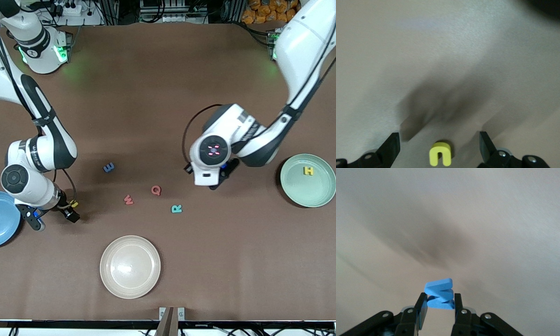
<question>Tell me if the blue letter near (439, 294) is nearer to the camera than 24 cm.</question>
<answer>yes</answer>
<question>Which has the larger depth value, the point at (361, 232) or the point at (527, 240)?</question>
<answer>Of the point at (361, 232) and the point at (527, 240), the one farther from the camera is the point at (361, 232).</answer>
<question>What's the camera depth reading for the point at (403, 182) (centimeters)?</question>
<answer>The range from the camera to the point at (403, 182) is 18.7 cm.</answer>
